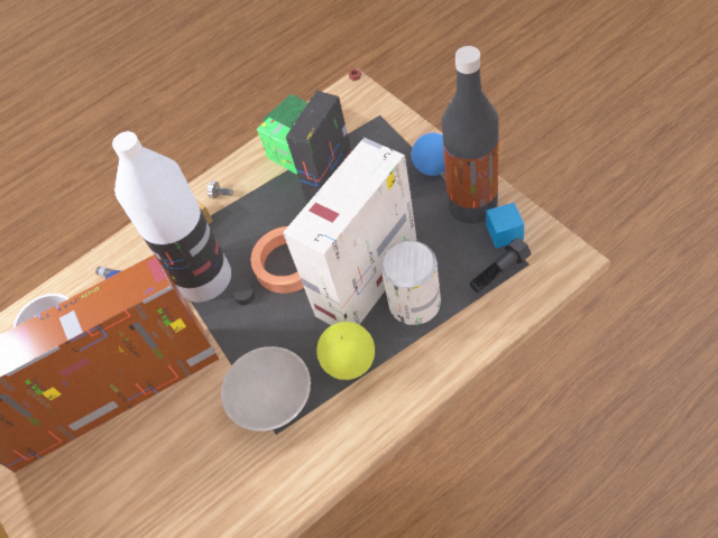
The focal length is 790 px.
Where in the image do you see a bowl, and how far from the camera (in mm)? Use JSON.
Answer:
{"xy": [265, 388], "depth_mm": 1091}

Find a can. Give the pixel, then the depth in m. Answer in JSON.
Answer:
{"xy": [411, 281], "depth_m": 1.025}

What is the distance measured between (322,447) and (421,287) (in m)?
0.25

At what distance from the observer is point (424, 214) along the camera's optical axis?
1.22 meters

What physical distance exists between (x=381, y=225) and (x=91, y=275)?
49.7cm

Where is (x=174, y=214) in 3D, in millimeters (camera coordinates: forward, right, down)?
(1021, -238, -70)

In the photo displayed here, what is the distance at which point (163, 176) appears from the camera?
0.99m

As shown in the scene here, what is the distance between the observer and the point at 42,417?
3.350ft

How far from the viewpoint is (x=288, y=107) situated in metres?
1.33

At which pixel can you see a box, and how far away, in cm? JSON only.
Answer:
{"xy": [319, 142], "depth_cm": 113.1}

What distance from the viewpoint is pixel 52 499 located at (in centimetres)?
105.2

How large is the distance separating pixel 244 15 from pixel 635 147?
142.6 cm

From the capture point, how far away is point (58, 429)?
1.06m

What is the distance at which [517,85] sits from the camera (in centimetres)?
243.7

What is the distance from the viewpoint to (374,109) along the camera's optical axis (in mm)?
1350

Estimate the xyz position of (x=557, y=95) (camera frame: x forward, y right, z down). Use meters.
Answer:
(2.393, 0.598, -0.523)

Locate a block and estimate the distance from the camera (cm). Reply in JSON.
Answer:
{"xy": [505, 224], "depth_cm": 113.4}

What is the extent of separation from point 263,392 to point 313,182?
0.32m

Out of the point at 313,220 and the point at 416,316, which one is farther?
the point at 416,316

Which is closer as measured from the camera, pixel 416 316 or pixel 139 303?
pixel 139 303

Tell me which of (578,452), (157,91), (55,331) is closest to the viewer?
(55,331)
